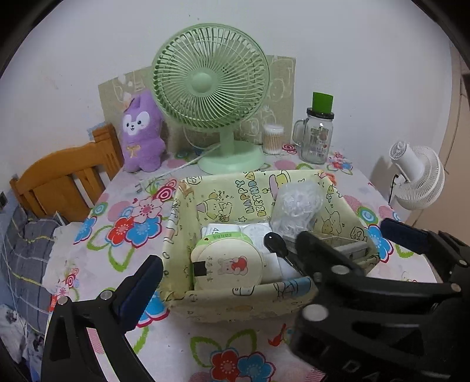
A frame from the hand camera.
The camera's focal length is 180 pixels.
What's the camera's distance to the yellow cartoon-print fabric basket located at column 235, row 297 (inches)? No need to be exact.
Looks like 4 inches.
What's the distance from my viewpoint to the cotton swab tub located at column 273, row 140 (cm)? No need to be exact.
46 centimeters.
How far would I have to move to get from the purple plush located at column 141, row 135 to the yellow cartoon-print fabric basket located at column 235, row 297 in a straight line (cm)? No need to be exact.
About 44 centimeters.
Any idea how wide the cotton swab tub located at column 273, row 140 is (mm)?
I'd put it at 57 millimeters.
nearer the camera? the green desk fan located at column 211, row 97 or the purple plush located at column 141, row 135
Looks like the green desk fan.
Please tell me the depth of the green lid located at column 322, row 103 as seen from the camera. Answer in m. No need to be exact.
Close to 0.34 meters.
